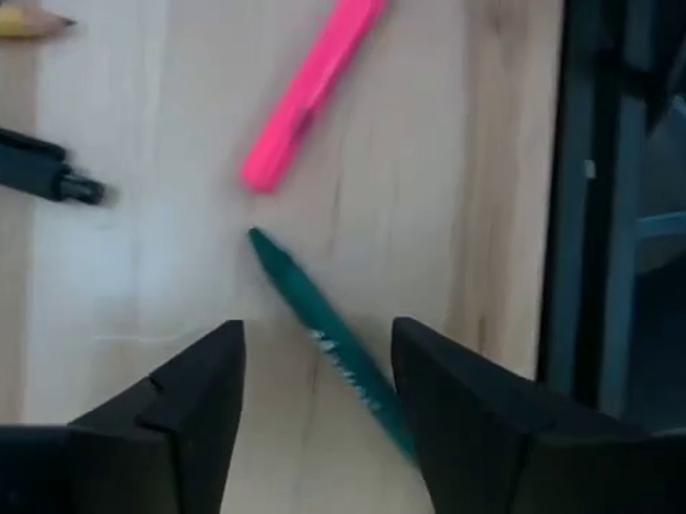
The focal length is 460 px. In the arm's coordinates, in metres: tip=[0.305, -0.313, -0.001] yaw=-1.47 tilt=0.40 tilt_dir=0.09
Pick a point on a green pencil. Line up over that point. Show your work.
Green pencil: at (337, 341)
Where the gripper would land: (320, 340)
Gap right in the image ~ 0.004 m
Gap up in the image ~ 0.000 m
Image right, in the arm's axes = (cos(yaw), sin(yaw)) = (cos(-1.47), sin(-1.47)) = (0.101, -0.995)
Image up, in the arm's axes = (-sin(yaw), cos(yaw)) = (0.995, 0.101)
Move = gap right * image right + gap up * image up = 0.004 * (0.101, -0.995) + 0.000 * (0.995, 0.101) = (0.000, -0.004) m
Goal = tip + move = (0.305, -0.313) + (0.000, -0.004) = (0.305, -0.317) m
Distance to move = sqrt(0.000**2 + (-0.004)**2) = 0.004 m
Lined up to begin with (within 0.02 m)? 0.004 < 0.02, so yes
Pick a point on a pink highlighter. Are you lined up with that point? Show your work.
Pink highlighter: at (267, 172)
Where the gripper would land: (320, 340)
Gap right in the image ~ -0.012 m
Gap up in the image ~ 0.040 m
Image right, in the arm's axes = (cos(yaw), sin(yaw)) = (cos(-1.47), sin(-1.47)) = (0.101, -0.995)
Image up, in the arm's axes = (-sin(yaw), cos(yaw)) = (0.995, 0.101)
Move = gap right * image right + gap up * image up = -0.012 * (0.101, -0.995) + 0.040 * (0.995, 0.101) = (0.039, 0.016) m
Goal = tip + move = (0.305, -0.313) + (0.039, 0.016) = (0.344, -0.297) m
Distance to move = sqrt(0.039**2 + 0.016**2) = 0.042 m
Lined up (within 0.02 m)? 0.042 >= 0.02, so no
